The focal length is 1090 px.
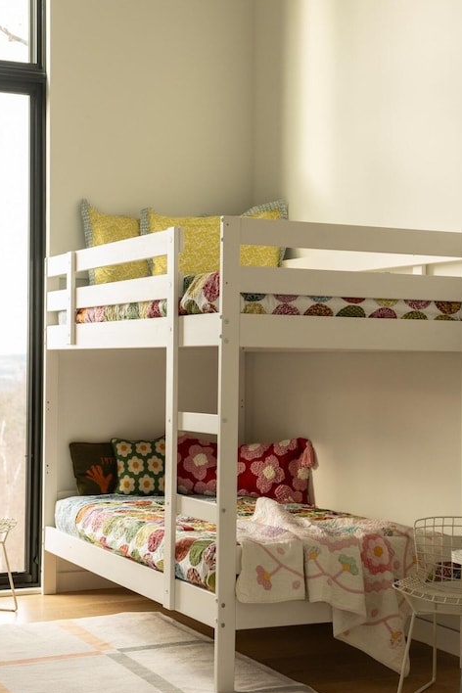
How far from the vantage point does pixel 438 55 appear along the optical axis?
3.76 meters

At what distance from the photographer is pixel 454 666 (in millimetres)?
3519

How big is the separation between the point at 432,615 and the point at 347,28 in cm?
226

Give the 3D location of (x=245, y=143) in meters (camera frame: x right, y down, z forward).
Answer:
(0.07, -0.95, 5.11)

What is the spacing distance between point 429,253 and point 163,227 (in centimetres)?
164

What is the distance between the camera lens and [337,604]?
3.25m

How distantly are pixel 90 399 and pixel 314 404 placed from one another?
1.00 metres

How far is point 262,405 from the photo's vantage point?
4.91m

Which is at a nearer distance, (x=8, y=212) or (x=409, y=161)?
(x=409, y=161)

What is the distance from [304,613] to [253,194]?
2402 millimetres

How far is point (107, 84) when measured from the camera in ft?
15.8

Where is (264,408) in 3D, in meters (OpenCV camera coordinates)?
(0.15, 0.28, 4.89)

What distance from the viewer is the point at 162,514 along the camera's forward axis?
3.99m

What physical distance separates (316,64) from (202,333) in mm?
1785

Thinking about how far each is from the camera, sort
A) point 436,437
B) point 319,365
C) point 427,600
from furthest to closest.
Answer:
point 319,365, point 436,437, point 427,600

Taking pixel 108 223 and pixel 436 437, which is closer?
pixel 436 437

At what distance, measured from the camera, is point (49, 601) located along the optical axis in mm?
4478

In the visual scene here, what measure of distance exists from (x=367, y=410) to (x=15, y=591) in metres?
1.66

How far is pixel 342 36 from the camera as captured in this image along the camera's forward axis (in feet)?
14.3

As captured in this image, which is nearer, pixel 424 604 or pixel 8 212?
pixel 424 604

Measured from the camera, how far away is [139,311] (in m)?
3.73

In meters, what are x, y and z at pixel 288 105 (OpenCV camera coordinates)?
(0.25, -1.06, 4.80)

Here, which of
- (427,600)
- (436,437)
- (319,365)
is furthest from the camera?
(319,365)
